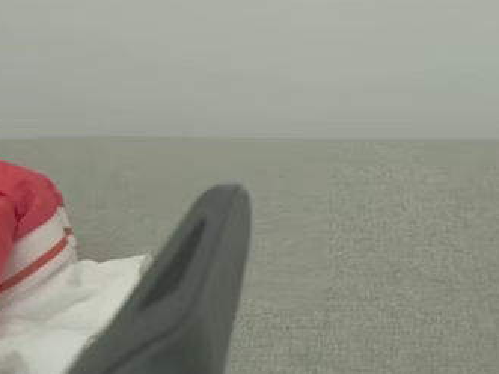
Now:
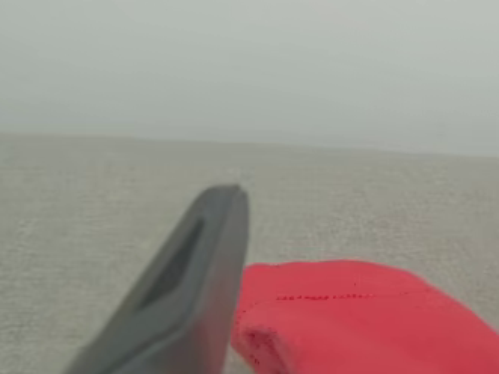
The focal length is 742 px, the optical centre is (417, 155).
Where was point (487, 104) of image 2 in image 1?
out of view
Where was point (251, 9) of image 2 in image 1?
out of view
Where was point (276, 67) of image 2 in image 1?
out of view
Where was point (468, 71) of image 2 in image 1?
out of view
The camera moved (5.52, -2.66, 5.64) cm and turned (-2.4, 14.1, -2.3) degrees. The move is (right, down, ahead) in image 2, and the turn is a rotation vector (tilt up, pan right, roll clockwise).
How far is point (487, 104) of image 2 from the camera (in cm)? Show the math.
In image 1: out of view, so can't triangulate
Estimated depth ≈ 66.5 cm
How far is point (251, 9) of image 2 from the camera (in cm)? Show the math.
In image 1: out of view, so can't triangulate
Estimated depth ≈ 57.3 cm
